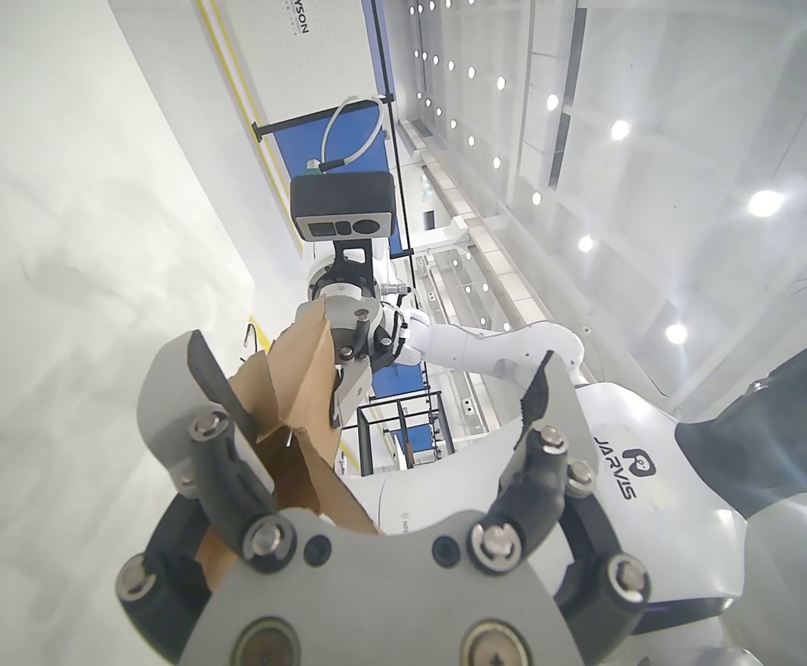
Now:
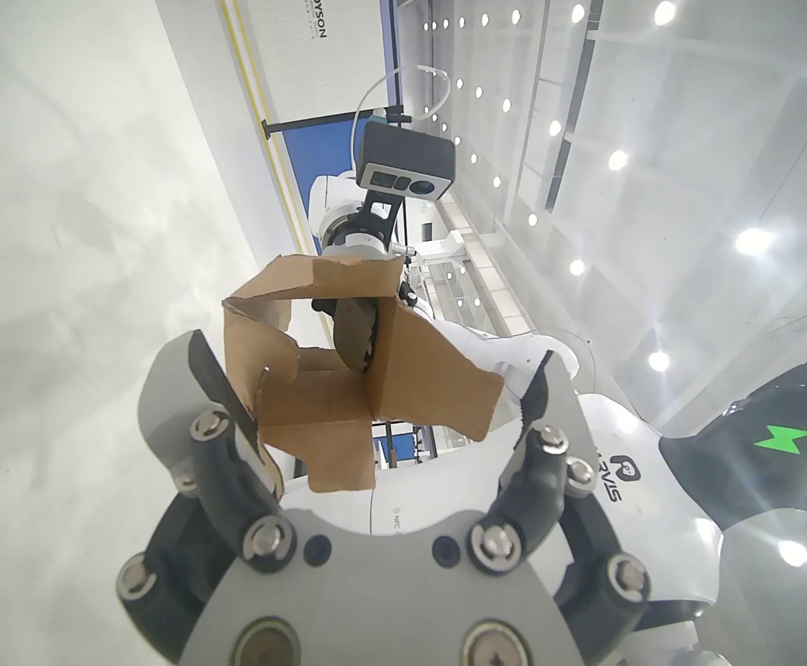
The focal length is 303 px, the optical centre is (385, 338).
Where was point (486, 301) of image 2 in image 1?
[494, 286]
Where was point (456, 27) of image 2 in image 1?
[443, 8]
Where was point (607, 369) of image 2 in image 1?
[623, 346]
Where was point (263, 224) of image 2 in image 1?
[262, 228]
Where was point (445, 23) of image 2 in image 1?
[431, 5]
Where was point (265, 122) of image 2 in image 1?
[255, 125]
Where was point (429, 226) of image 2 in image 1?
[430, 214]
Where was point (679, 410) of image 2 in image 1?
[701, 383]
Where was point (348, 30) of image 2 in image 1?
[331, 23]
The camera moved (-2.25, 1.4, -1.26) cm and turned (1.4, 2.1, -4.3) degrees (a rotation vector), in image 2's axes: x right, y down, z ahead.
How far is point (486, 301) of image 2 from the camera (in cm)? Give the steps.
Match in image 1: (494, 286)
Lens distortion: small
With the camera's turn undone = (494, 286) rotated by (-1.4, -2.1, 4.3) degrees = (485, 302)
Parallax in x = 485 - 486 = -1 px, too small to triangulate
Depth ~ 622.7 cm
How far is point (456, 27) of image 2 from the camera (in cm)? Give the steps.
Match in image 1: (443, 8)
Lens distortion: too large to triangulate
Depth ~ 557.0 cm
